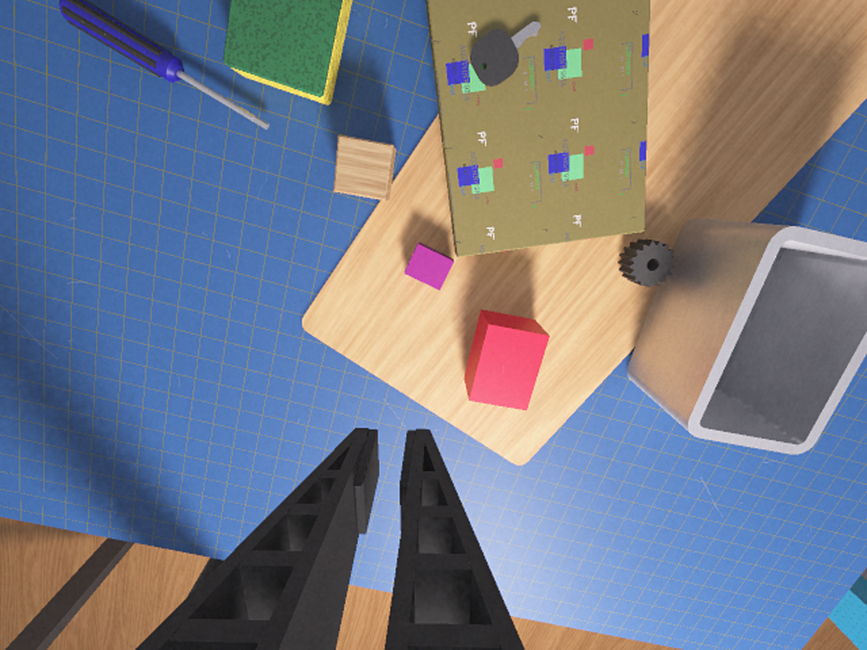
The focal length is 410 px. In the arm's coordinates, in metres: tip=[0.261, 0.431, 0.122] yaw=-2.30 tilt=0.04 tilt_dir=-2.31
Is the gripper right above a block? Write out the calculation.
Block: at (428, 266)
Going straight down, the gripper lands at: (413, 275)
Offset right in the picture ≈ 0.011 m
Offset up in the picture ≈ 0.007 m
Picture right, in the arm's axes = (cos(yaw), sin(yaw)) = (cos(-2.30), sin(-2.30)) = (-0.666, -0.746)
Picture up, in the arm's axes = (-sin(yaw), cos(yaw)) = (0.746, -0.666)
Move = offset right × picture right + offset up × picture up = 0.011 × (-0.666, -0.746) + 0.007 × (0.746, -0.666) = (-0.002, -0.013) m
Target = tip + move = (0.261, 0.431) + (-0.002, -0.013) = (0.259, 0.418) m
Distance to move = √((-0.002)² + (-0.013)²) = 0.013 m
Lined up (within 0.02 m)? 0.013 < 0.02, so yes
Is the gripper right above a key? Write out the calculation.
Key: at (499, 54)
Going straight down, the gripper lands at: (413, 275)
Offset right in the picture ≈ 0.055 m
Offset up in the picture ≈ 0.141 m
Picture right, in the arm's axes = (cos(yaw), sin(yaw)) = (cos(-2.30), sin(-2.30)) = (-0.666, -0.746)
Picture up, in the arm's axes = (-sin(yaw), cos(yaw)) = (0.746, -0.666)
Move = offset right × picture right + offset up × picture up = 0.055 × (-0.666, -0.746) + 0.141 × (0.746, -0.666) = (0.069, -0.135) m
Target = tip + move = (0.261, 0.431) + (0.069, -0.135) = (0.330, 0.296) m
Distance to move = √(0.069² + (-0.135)²) = 0.152 m
Lined up (within 0.02 m)? 0.152 ≥ 0.02, so no
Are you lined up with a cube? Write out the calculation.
Cube: at (363, 168)
Going straight down, the gripper lands at: (413, 275)
Offset right in the picture ≈ -0.031 m
Offset up in the picture ≈ 0.074 m
Picture right, in the arm's axes = (cos(yaw), sin(yaw)) = (cos(-2.30), sin(-2.30)) = (-0.666, -0.746)
Picture up, in the arm's axes = (-sin(yaw), cos(yaw)) = (0.746, -0.666)
Move = offset right × picture right + offset up × picture up = -0.031 × (-0.666, -0.746) + 0.074 × (0.746, -0.666) = (0.076, -0.026) m
Target = tip + move = (0.261, 0.431) + (0.076, -0.026) = (0.337, 0.405) m
Distance to move = √(0.076² + (-0.026)²) = 0.080 m
Lined up (within 0.02 m)? 0.080 ≥ 0.02, so no
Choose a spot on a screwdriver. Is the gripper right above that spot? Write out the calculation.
Screwdriver: at (137, 48)
Going straight down, the gripper lands at: (413, 275)
Offset right in the picture ≈ -0.173 m
Offset up in the picture ≈ 0.147 m
Picture right, in the arm's axes = (cos(yaw), sin(yaw)) = (cos(-2.30), sin(-2.30)) = (-0.666, -0.746)
Picture up, in the arm's axes = (-sin(yaw), cos(yaw)) = (0.746, -0.666)
Move = offset right × picture right + offset up × picture up = -0.173 × (-0.666, -0.746) + 0.147 × (0.746, -0.666) = (0.225, 0.031) m
Target = tip + move = (0.261, 0.431) + (0.225, 0.031) = (0.486, 0.462) m
Distance to move = √(0.225² + 0.031²) = 0.227 m
Lined up (within 0.02 m)? 0.227 ≥ 0.02, so no
